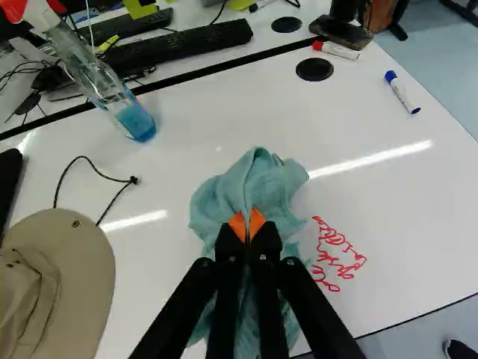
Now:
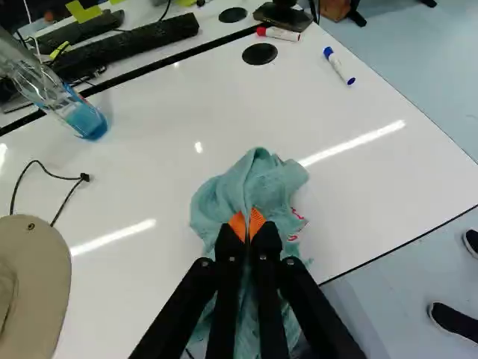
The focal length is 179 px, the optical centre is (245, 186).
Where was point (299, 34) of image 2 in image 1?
[357, 53]
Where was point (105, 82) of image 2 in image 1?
[156, 82]
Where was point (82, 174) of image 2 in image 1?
[131, 177]
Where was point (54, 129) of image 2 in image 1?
[103, 124]
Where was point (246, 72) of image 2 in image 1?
[299, 86]
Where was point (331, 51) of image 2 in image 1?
[395, 76]
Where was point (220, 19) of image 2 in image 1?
[273, 28]
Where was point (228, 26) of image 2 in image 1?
[282, 36]
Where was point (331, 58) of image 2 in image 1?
[394, 83]
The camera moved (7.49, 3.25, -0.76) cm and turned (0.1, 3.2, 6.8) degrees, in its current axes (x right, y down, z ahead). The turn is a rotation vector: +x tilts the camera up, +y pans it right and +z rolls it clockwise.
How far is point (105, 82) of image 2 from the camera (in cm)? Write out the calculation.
Same point in image 1: (156, 82)
Lens distortion: small
Without the rotation = (156, 82) rotated by (-0.1, -3.2, -6.8) degrees = (131, 91)
Parallax in x = 131 − 105 = 26 px
Pixels from centre = 131 − 245 = -114 px
Depth = (focal length × move right − pixels from centre × move ahead) / parallax = (179 × 7.49 − (-114) × (-0.76)) / 26 = (1340.71 − 86.64) / 26 = 1254.07 / 26 = 48.2 cm
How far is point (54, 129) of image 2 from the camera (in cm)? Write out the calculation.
Same point in image 1: (103, 124)
Lens distortion: too large to triangulate
Depth ≈ 42.8 cm
